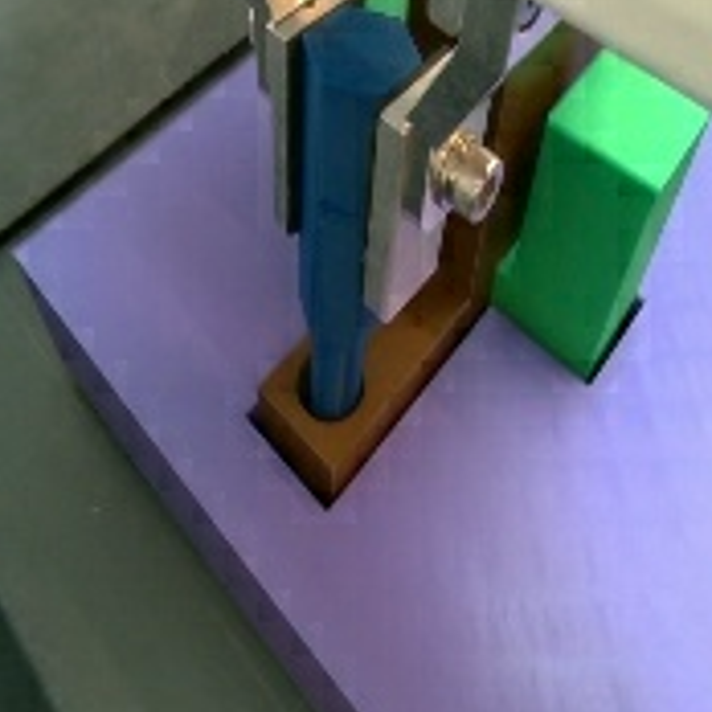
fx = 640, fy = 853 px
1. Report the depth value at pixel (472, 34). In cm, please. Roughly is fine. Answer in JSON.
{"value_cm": 10}
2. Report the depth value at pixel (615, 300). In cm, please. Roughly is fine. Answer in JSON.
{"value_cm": 17}
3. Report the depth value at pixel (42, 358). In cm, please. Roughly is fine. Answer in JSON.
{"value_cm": 26}
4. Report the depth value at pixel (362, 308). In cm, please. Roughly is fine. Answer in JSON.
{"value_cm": 15}
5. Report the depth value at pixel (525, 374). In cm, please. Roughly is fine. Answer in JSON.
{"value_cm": 19}
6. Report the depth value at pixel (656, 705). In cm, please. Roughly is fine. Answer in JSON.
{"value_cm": 15}
